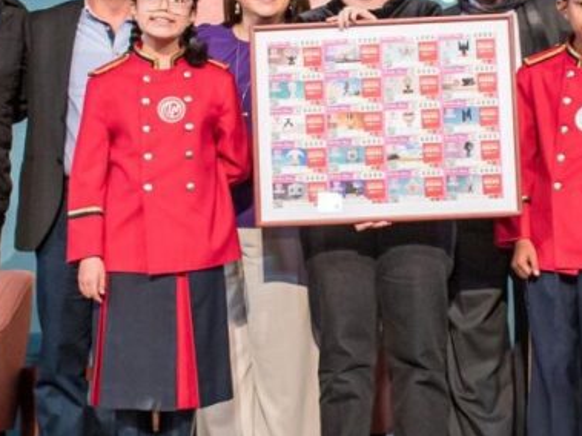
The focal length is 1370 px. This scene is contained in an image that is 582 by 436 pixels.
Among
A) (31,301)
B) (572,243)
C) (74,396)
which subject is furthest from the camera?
(31,301)

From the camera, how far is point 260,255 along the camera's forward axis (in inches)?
156

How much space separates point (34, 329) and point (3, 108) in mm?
1798

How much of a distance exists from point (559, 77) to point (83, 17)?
150cm

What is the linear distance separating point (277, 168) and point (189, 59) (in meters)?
0.38

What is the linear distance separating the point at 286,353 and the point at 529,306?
0.72 m

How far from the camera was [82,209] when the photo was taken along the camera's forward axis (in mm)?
3692

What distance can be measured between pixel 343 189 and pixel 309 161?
12 cm

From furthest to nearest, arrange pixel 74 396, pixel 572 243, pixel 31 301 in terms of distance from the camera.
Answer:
1. pixel 31 301
2. pixel 74 396
3. pixel 572 243

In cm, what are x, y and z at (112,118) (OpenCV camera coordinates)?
(-47, -26, 371)

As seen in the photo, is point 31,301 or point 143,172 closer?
point 143,172

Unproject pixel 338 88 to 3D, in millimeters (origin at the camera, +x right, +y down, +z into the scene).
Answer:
(129, -351, 3718)

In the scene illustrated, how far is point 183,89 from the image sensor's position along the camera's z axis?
3685 mm

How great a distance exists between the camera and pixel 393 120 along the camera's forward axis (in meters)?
3.70

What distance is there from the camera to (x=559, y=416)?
3.59 meters

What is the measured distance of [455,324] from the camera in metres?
3.89

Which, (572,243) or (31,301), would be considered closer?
(572,243)

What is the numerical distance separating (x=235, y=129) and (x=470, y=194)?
2.22ft

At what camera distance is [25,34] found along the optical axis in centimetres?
422

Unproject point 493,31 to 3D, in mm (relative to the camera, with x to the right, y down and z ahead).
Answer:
(542, -500, 3645)

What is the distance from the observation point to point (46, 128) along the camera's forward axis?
4165 mm

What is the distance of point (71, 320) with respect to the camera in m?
4.18
